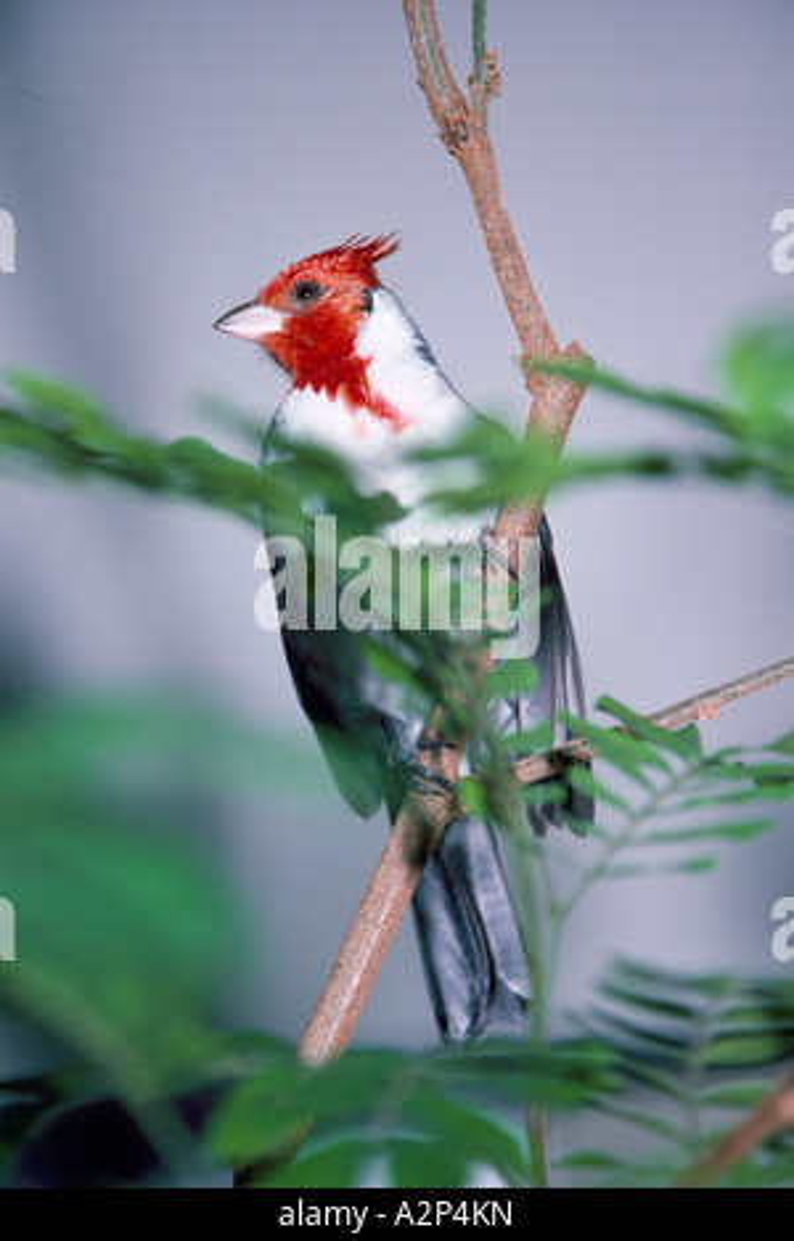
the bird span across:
6.1 centimeters.
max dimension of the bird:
17.5 centimeters.
